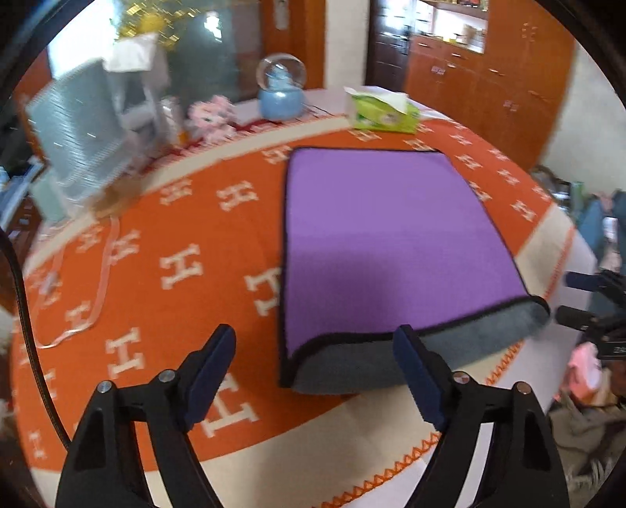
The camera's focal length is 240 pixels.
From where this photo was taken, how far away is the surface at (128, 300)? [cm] Close to 20.4cm.
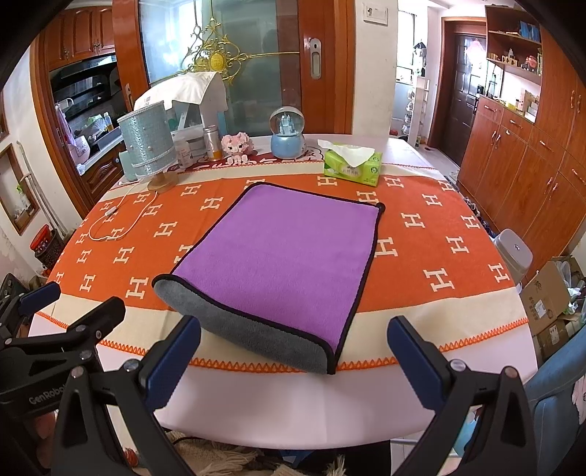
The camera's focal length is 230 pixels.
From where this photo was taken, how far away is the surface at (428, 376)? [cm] Close to 6.8cm.
